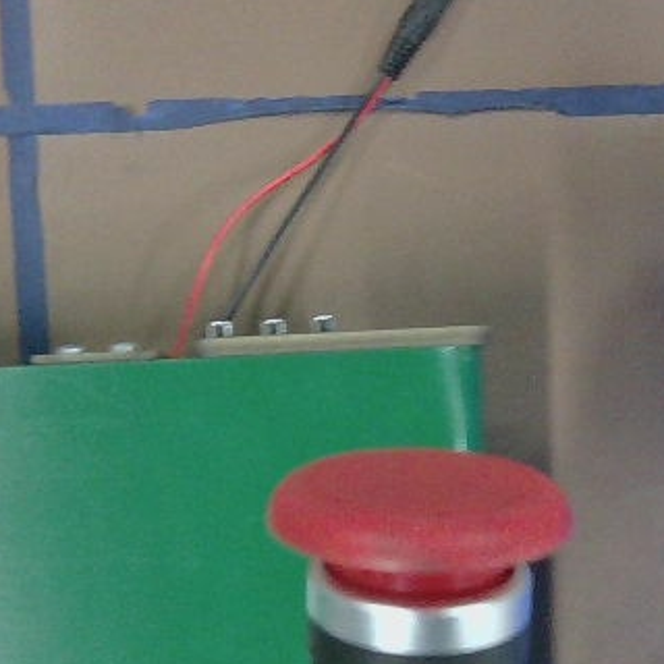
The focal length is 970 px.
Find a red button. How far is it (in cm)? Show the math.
Pixel: (411, 526)
Edges: (270, 526), (571, 526)
Size in pixels = 571 - 270 = 301 px
Real size: about 4.3 cm
Depth = focal length * real size / size in pixels = 970 * 4.3 / 301 = 13.9 cm
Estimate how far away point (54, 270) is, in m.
0.320
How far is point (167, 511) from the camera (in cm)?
26.3
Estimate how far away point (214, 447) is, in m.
0.262
